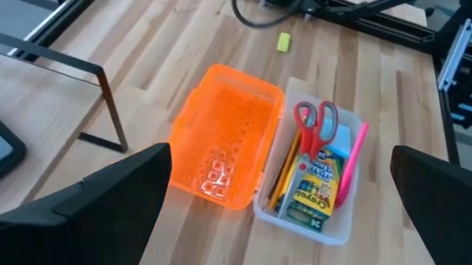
Could you check whether the gripper is right or left of the pencil near (292, 151) in this image?

left

the move from the pencil near (292, 151) to the scissors near (317, 137) in camera left/right, up/down, forward/back? Give it in centimetres.

right 3.6 cm, up 2.3 cm, back 1.3 cm

